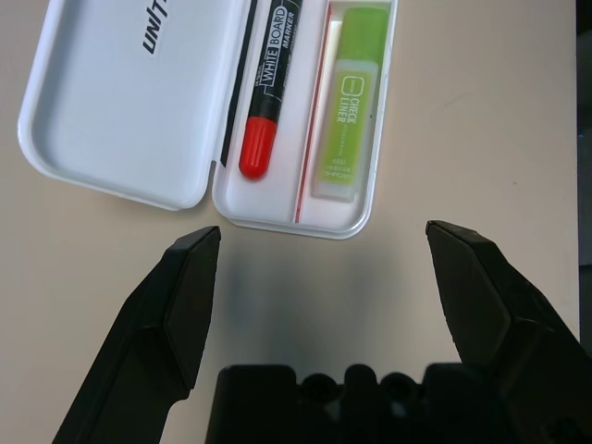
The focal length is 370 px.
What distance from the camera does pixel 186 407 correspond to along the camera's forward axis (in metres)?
0.190

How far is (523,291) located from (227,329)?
0.491ft

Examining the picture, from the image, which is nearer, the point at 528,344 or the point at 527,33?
the point at 528,344

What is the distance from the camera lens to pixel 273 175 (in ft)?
0.671

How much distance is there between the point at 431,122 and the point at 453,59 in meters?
0.042

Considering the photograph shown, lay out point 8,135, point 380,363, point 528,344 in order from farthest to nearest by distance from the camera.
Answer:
point 8,135, point 380,363, point 528,344

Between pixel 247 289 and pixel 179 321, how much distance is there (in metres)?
0.113

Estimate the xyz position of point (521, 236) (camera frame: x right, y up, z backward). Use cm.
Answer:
(11.6, -0.6, -18.7)

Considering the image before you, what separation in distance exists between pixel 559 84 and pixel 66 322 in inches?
12.10

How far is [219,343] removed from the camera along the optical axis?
0.636 feet

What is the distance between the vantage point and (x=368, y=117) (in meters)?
0.198

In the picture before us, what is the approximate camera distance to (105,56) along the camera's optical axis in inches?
6.25

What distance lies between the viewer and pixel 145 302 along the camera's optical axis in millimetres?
83

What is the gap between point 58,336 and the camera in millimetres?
206

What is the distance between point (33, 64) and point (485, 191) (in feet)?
0.699

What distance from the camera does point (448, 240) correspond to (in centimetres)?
10.8

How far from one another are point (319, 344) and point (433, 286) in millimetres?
66

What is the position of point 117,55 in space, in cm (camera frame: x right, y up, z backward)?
(-8.0, 7.6, -16.3)

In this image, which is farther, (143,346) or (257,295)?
(257,295)

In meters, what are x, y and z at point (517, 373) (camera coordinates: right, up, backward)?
(0.047, -0.032, -0.077)

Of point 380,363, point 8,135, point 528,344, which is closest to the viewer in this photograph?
point 528,344

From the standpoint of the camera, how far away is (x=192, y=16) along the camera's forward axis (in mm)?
194

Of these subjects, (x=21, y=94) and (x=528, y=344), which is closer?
(x=528, y=344)
